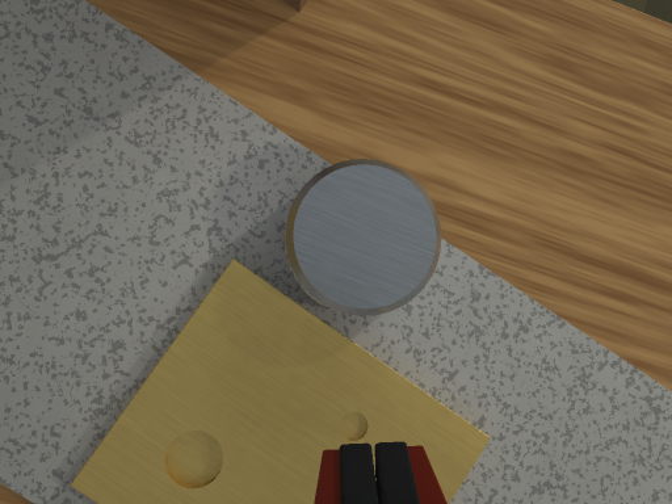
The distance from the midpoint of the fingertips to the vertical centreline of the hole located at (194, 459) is 81 millimeters.
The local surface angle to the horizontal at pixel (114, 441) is 0 deg.
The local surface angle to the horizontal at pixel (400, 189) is 0 deg.
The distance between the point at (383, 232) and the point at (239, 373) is 111 millimeters.
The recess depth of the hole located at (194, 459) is 6 millimeters.
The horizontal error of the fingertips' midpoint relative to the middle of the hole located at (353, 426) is 40 millimeters.
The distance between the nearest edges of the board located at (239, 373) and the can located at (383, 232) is 7 millimeters.
